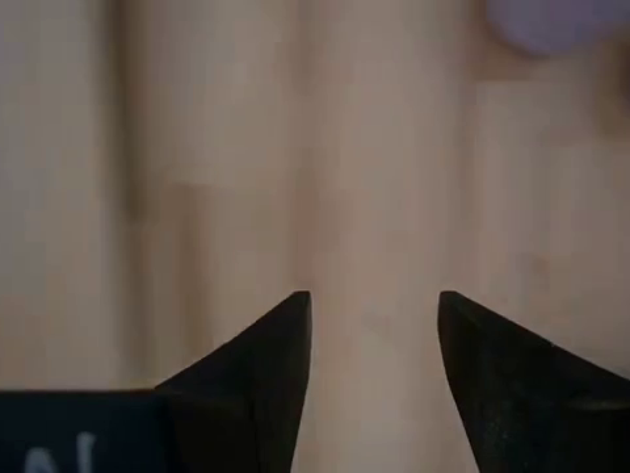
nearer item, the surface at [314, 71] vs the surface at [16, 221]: surface at [16, 221]
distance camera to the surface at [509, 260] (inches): 13.4
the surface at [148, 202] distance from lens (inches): 12.4
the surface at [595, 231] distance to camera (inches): 13.4
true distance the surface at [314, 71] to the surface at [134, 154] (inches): 5.6
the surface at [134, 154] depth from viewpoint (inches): 12.2
